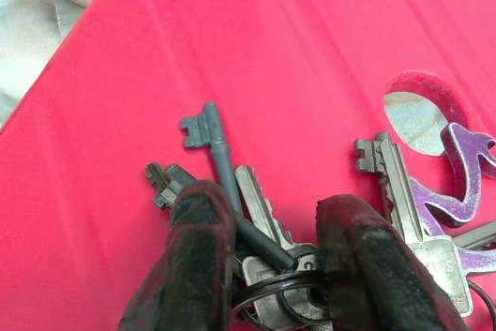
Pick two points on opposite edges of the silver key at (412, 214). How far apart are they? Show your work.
Physical span ≈ 5.9 cm
Edges: (368, 142), (471, 309)
Span in pixels = √((471 - 368)² + (309 - 142)²) = 196 px
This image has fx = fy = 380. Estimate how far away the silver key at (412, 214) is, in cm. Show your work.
Distance = focal length · physical span / span in pixels = 380 · 5.9 / 196 = 11.4 cm
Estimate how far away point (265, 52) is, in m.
0.14
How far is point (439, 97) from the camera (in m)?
0.15
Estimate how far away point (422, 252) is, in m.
0.10
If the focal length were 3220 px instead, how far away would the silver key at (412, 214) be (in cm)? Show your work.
Distance = focal length · physical span / span in pixels = 3220 · 5.9 / 196 = 96.9 cm
